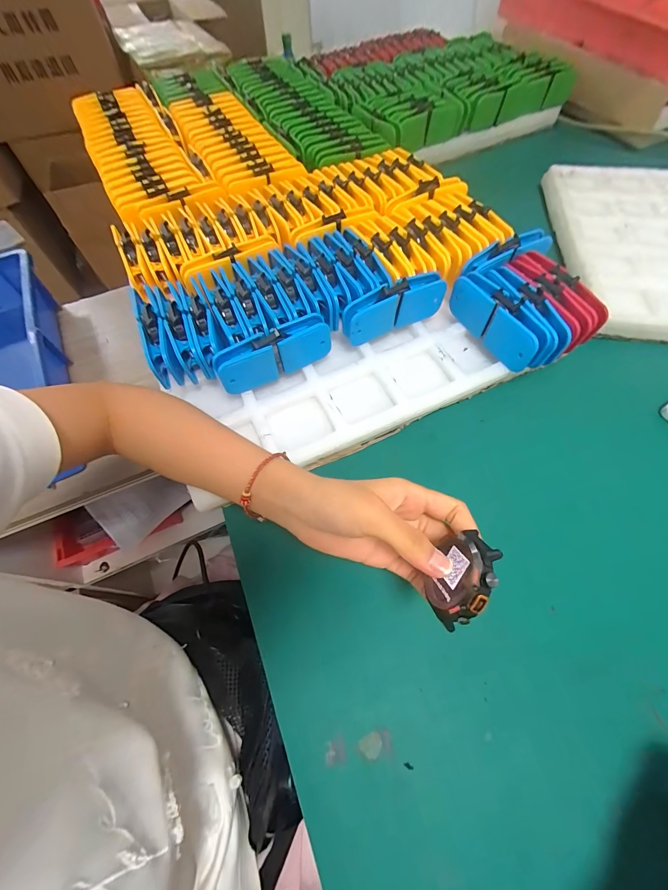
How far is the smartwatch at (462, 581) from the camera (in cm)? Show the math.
Edge pixels: (497, 549), (437, 618)
True size ≈ 5.3 cm
Size in pixels = √((497 - 437)² + (618 - 549)²) = 91 px
Focal length ≈ 330 px
Depth = focal length · true size / size in pixels = 330 · 5.3 / 91 = 19.2 cm
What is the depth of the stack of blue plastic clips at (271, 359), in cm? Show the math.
Edge pixels: (217, 378), (330, 332)
True size ≈ 12.0 cm
Size in pixels = √((330 - 217)² + (378 - 332)²) = 122 px
Depth = focal length · true size / size in pixels = 330 · 12.0 / 122 = 32.5 cm
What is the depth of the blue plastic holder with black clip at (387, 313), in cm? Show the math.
Edge pixels: (342, 328), (446, 286)
True size ≈ 12.1 cm
Size in pixels = √((446 - 342)² + (328 - 286)²) = 112 px
Depth = focal length · true size / size in pixels = 330 · 12.1 / 112 = 35.7 cm
